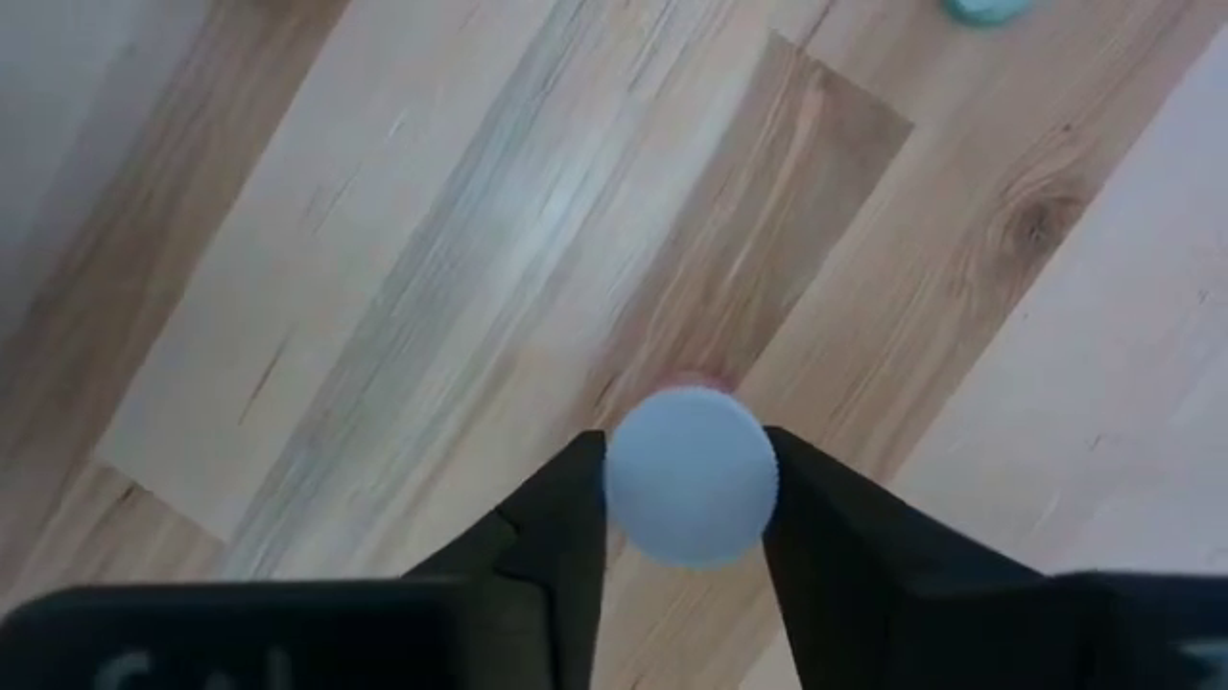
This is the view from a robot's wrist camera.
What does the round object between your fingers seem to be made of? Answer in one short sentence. It seems to be made of plastic.
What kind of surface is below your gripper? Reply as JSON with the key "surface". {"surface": "wooden planks"}
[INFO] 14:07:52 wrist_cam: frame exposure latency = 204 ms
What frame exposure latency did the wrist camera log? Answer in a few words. 204 ms
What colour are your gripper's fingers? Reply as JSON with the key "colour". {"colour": "black"}
Quick one: depth of the white cap at [693, 476] (centimetres)? about 9.4 cm
What does the white cap at [693, 476] measure across (centimetres)? about 2.7 cm
